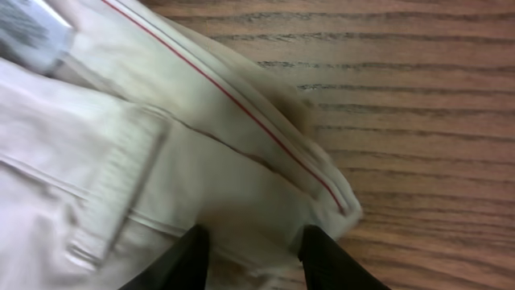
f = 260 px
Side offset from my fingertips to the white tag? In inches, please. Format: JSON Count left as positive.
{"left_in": 3.7}
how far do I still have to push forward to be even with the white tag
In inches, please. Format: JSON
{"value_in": 2.0}
